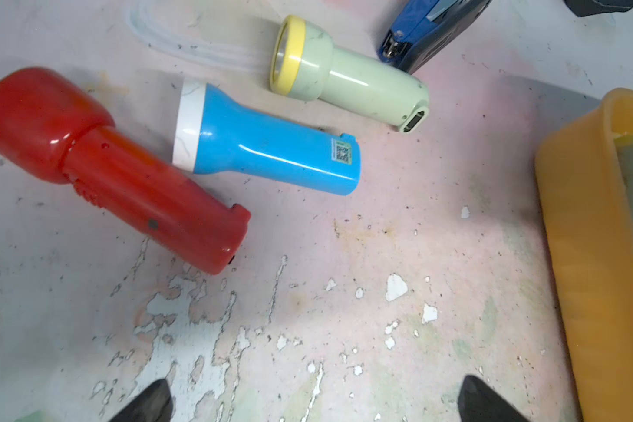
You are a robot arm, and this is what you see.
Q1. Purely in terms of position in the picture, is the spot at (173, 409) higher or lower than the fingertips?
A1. lower

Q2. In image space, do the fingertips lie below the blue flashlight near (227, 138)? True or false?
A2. true

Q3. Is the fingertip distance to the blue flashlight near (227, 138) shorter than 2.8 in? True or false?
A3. false

